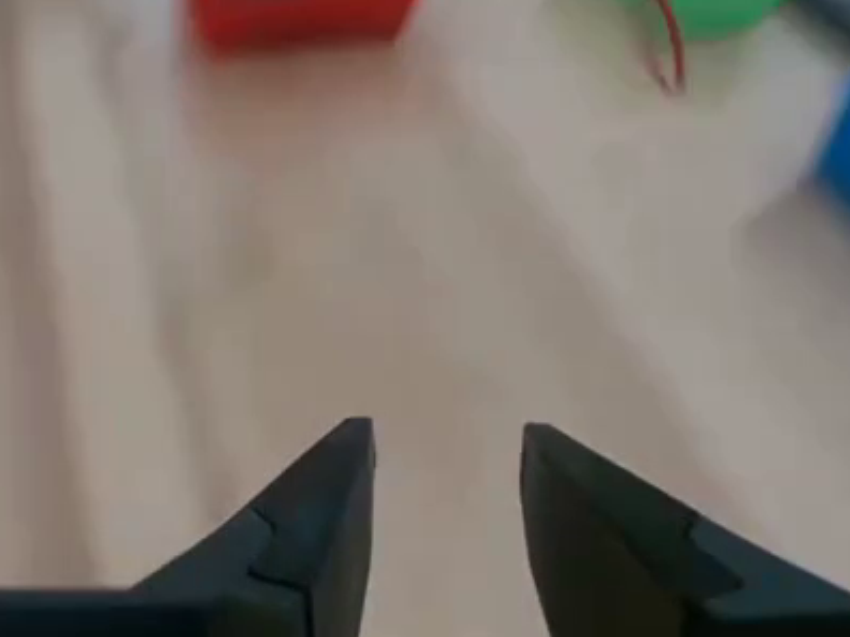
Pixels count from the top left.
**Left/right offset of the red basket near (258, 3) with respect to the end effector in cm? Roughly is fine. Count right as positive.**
-8

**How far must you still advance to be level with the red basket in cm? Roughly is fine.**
32

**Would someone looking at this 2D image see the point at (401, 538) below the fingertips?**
yes

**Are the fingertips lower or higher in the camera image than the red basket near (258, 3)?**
lower

